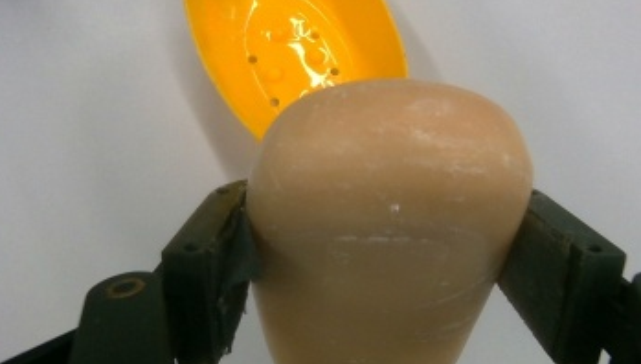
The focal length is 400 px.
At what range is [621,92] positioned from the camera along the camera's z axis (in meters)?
0.21

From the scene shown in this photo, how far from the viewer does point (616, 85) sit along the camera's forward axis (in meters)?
0.21

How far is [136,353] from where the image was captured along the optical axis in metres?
0.05

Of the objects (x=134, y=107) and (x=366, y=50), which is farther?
(x=134, y=107)

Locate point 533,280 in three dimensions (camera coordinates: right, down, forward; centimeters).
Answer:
(4.3, 2.0, 7.9)

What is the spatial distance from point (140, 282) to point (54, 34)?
0.21 meters

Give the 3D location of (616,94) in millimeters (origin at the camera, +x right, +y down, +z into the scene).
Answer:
(163, -48, 213)

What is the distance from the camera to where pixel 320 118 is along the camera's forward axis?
7.6cm

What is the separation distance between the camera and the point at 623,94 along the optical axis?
213mm

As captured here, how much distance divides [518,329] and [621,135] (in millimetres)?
119

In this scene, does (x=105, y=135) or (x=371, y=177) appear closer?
(x=371, y=177)

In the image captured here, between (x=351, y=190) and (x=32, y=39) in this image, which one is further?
(x=32, y=39)

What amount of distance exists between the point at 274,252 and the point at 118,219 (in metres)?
0.15

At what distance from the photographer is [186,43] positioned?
21.5 cm

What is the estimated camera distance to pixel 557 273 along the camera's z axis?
0.07 metres

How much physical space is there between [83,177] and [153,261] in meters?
0.06

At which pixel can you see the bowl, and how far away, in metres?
(289, 37), 0.184 metres

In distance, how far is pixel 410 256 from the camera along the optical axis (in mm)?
76
